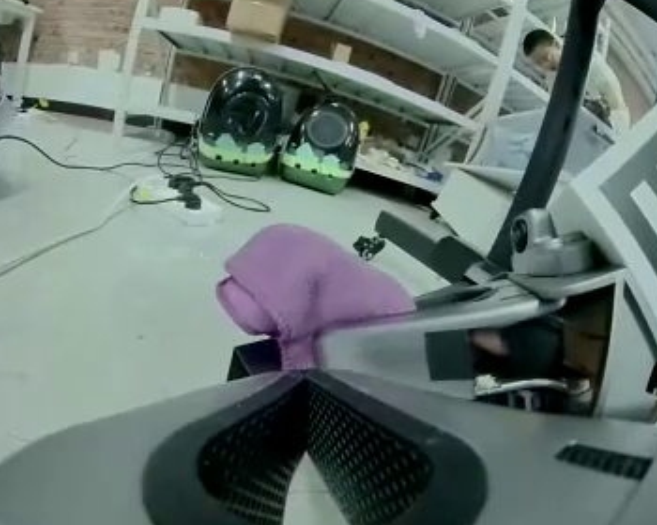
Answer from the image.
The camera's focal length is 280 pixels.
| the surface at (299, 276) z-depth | 13.3 centimetres |
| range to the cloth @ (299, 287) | 13.2 centimetres |
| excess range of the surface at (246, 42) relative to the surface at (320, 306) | 91.9 centimetres |
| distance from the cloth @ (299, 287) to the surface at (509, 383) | 9.7 centimetres |
